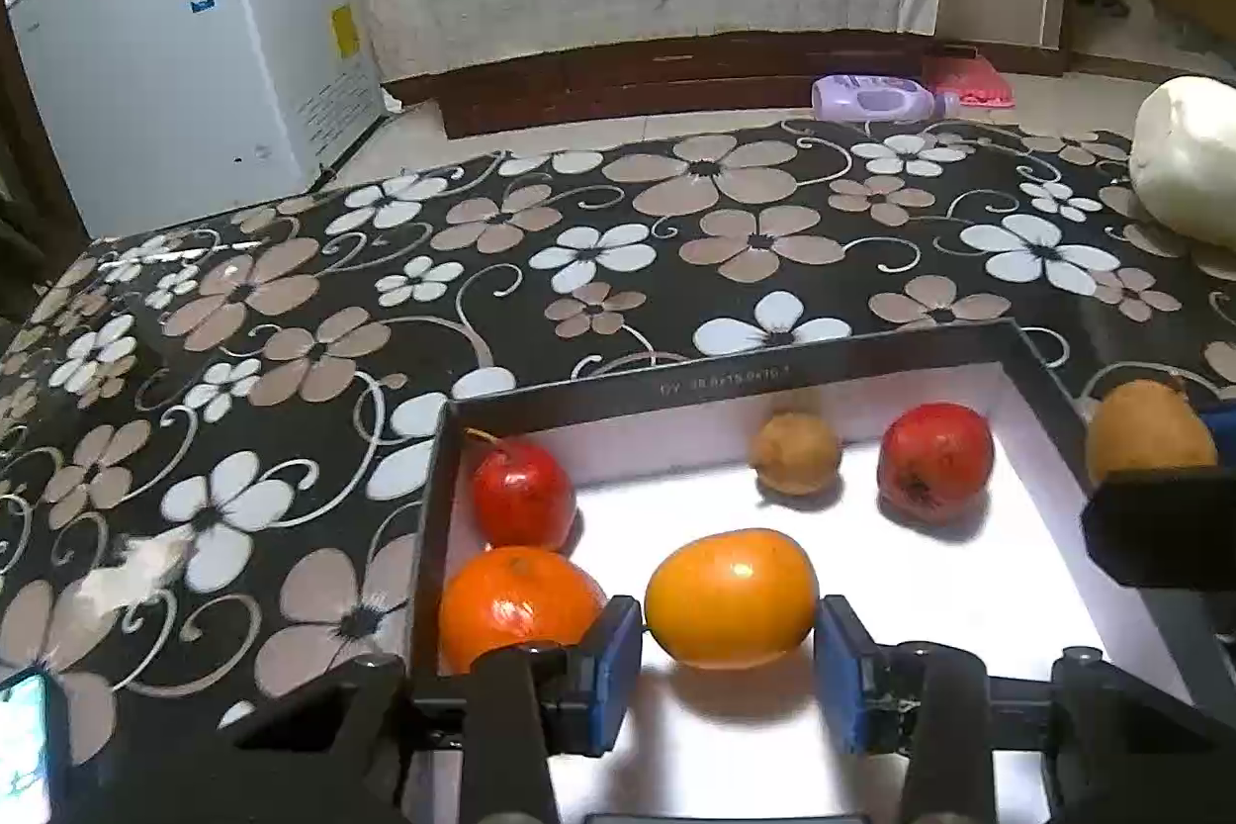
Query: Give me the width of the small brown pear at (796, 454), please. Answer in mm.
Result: It's about 26 mm across.
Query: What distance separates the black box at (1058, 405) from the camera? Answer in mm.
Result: 195 mm from the camera.
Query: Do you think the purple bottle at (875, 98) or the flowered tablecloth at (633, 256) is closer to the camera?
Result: Closer: the flowered tablecloth
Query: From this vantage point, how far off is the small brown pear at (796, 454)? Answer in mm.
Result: Depth: 211 mm.
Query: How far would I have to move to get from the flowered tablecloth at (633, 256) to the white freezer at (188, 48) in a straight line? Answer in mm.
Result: Approximately 1612 mm.
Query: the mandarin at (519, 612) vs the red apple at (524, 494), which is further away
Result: The more distant is the red apple.
